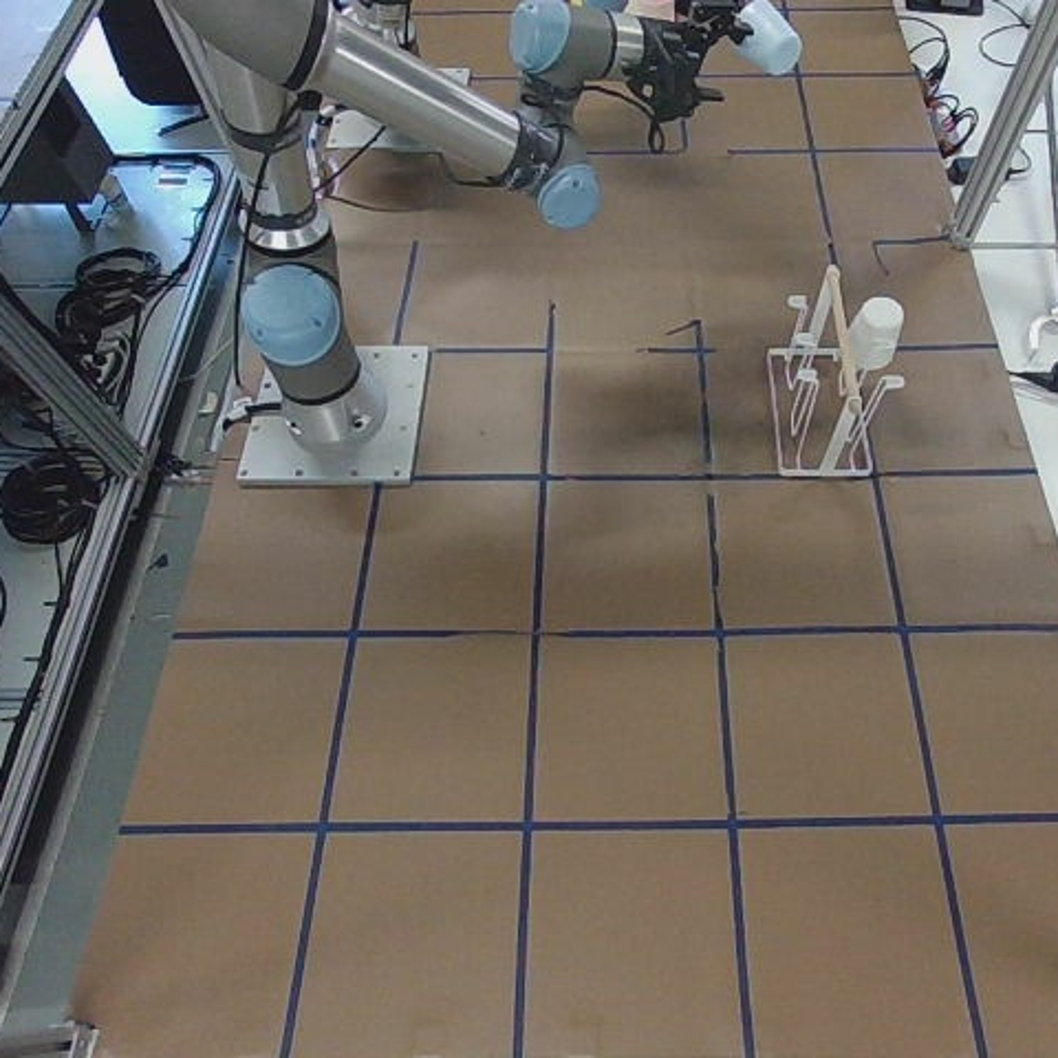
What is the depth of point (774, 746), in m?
0.988
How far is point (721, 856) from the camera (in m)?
0.929
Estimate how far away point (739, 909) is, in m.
0.901
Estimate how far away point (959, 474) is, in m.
1.177
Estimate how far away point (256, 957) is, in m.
0.882
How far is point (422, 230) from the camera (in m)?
1.436
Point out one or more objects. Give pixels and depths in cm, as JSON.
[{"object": "white ikea cup", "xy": [876, 331], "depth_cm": 112.0}, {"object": "white wire cup rack", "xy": [823, 406], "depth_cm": 123.7}, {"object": "aluminium frame post", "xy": [1045, 47], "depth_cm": 110.2}]
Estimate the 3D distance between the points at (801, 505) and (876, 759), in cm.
35.7
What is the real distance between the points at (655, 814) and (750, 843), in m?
0.113
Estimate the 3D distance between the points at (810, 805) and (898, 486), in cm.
47.3
